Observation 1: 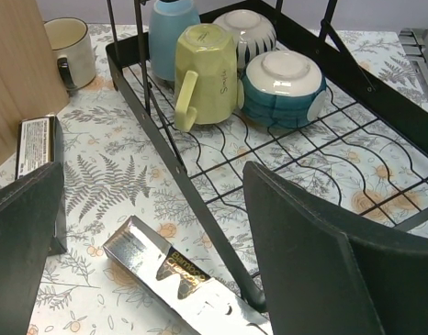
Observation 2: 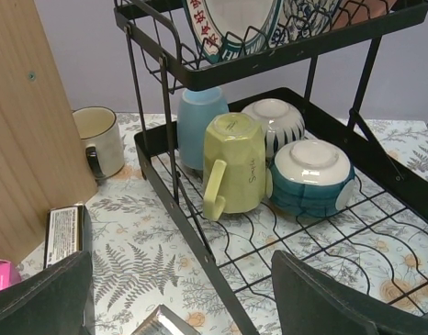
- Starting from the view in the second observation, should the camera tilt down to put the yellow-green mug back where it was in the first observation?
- yes
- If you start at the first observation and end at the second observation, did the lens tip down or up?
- up
